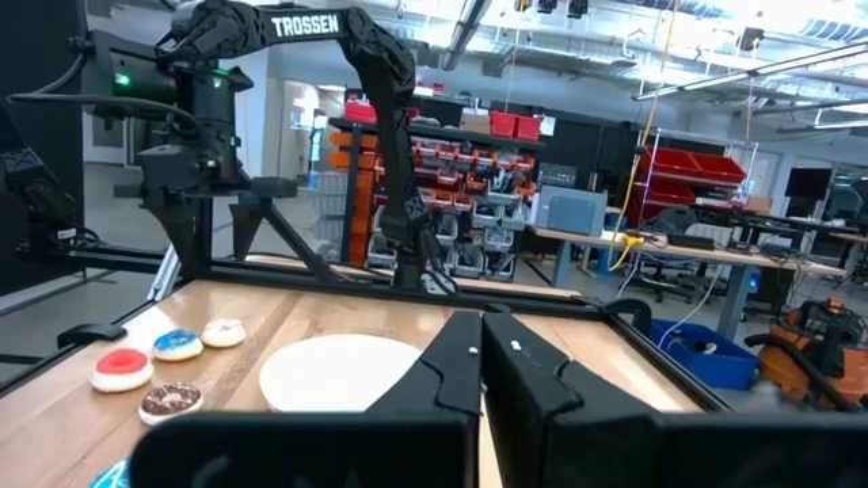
Q: Exercise: find the lateral displacement from the fingertips to the white plate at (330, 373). Give it in m. Round it.
A: 0.13 meters to the left.
Q: If the gripper moves 0.2 meters in the direction it points, is it still short of the white plate, or not? Return a boolean.
A: True
